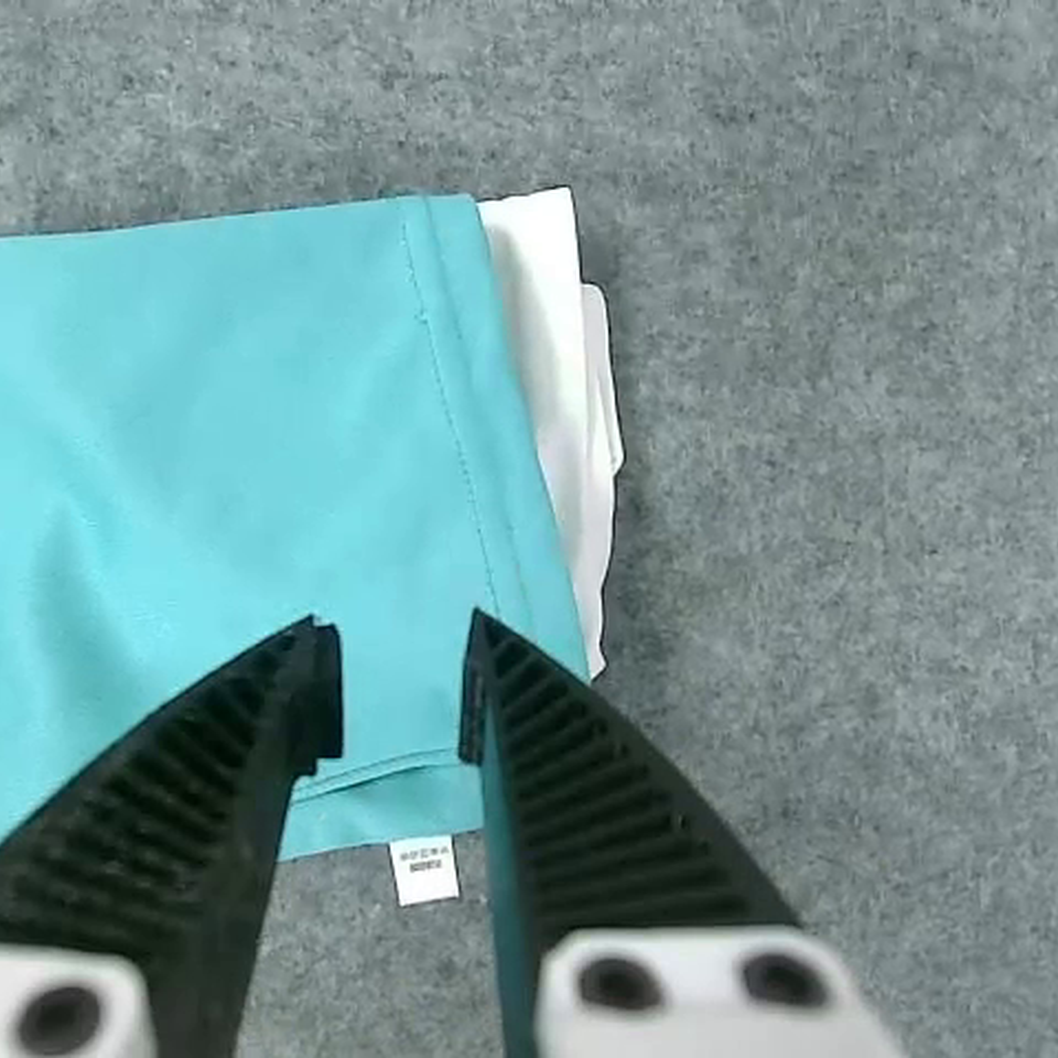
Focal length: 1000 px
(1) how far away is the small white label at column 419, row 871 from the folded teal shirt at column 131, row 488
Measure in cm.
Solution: 10.7 cm
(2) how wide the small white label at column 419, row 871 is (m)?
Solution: 0.014 m
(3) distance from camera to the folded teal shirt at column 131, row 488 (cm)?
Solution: 22.4 cm
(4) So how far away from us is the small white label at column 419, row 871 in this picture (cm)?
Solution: 22.2 cm
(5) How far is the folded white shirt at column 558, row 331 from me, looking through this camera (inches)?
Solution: 9.8 in
